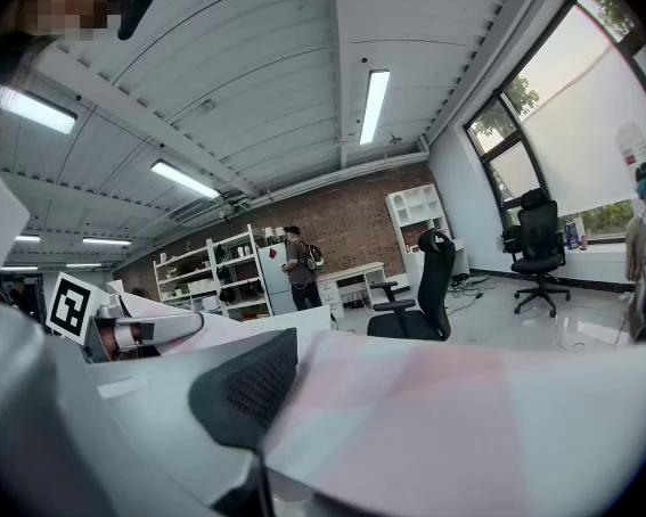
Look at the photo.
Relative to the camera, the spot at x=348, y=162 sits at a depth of 11 feet.
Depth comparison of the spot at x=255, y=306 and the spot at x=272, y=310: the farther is the spot at x=255, y=306.
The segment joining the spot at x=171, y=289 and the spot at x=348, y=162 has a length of 17 feet.
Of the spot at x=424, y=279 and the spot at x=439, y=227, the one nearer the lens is the spot at x=424, y=279.
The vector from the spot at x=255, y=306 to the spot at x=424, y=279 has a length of 11 feet.
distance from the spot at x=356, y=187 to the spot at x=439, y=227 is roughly 6 feet
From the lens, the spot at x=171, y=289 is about 11 feet away.
